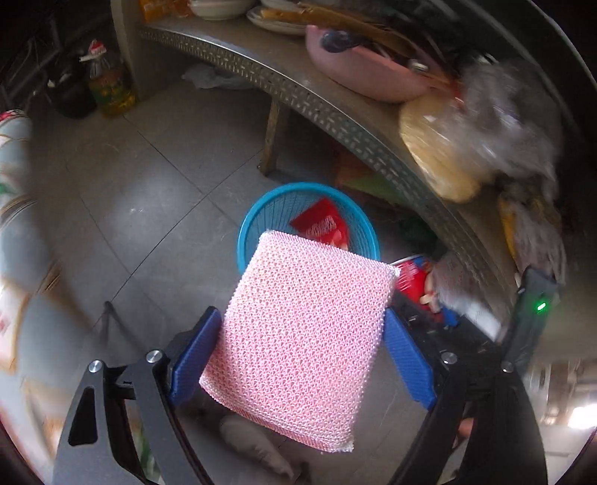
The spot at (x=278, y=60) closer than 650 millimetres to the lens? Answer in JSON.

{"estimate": true}

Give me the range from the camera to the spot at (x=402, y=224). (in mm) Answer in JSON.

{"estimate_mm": 654}

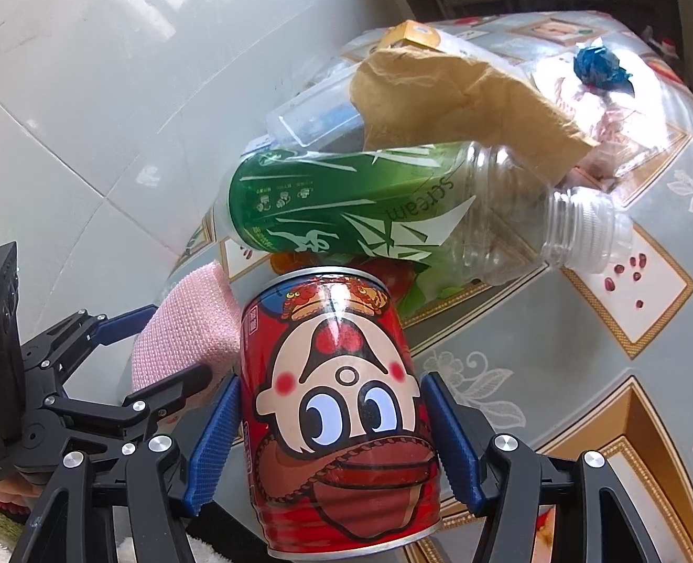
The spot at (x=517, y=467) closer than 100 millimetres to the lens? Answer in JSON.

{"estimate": true}

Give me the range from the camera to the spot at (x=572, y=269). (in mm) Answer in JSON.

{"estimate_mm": 120}

